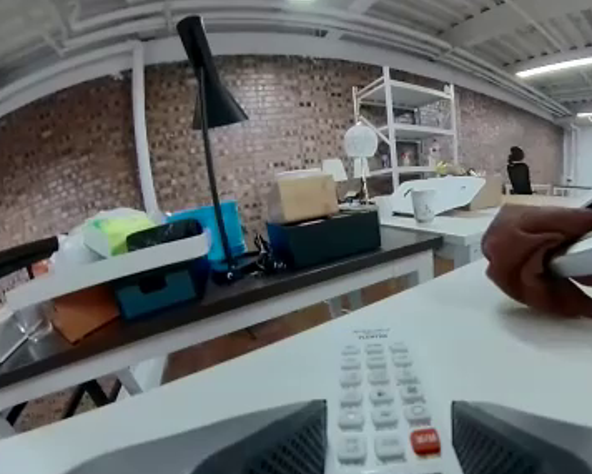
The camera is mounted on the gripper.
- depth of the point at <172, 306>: 0.42 metres.
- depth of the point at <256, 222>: 2.62 metres.
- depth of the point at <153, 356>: 0.41 metres.
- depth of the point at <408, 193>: 1.05 metres.
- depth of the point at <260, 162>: 2.56 metres.
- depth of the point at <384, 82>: 2.10 metres.
